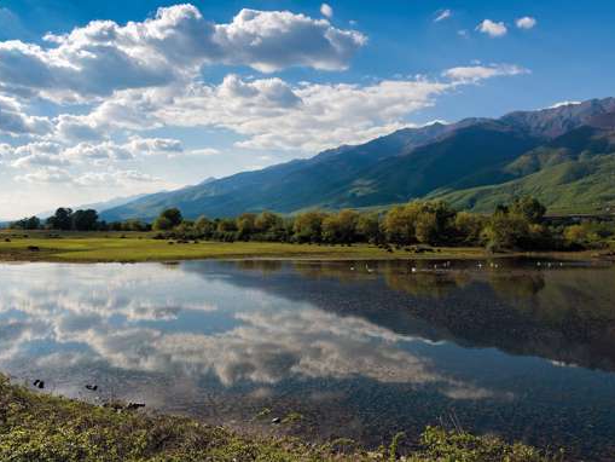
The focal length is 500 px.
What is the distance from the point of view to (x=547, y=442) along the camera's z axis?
20253mm

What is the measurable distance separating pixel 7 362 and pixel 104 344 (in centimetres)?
624

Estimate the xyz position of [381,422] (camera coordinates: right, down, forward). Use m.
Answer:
(3.05, 8.05, 21.18)

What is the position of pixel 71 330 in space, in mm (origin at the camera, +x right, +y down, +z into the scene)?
(-17872, 7591, 36344)

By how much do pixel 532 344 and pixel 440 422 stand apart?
1956cm

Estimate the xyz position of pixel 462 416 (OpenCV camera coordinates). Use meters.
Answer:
(6.75, 8.17, 22.50)

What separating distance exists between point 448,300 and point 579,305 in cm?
1344

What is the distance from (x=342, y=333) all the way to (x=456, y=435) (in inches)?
805

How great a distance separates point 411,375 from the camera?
28421 mm

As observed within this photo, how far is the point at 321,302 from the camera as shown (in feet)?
175

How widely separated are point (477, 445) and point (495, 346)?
1914 centimetres

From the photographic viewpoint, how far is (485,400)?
24.9m

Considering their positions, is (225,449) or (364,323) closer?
(225,449)

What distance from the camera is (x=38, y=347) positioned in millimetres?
31368

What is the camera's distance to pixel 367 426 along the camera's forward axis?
816 inches

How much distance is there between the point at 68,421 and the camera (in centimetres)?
1706

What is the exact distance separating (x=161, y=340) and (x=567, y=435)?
81.0 ft

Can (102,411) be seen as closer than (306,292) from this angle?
Yes

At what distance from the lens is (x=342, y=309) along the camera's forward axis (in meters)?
49.9

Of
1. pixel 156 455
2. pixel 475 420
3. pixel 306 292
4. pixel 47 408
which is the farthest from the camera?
pixel 306 292

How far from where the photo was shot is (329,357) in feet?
104

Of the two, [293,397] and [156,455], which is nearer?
[156,455]

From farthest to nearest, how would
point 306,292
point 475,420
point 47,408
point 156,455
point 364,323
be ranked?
point 306,292
point 364,323
point 475,420
point 47,408
point 156,455
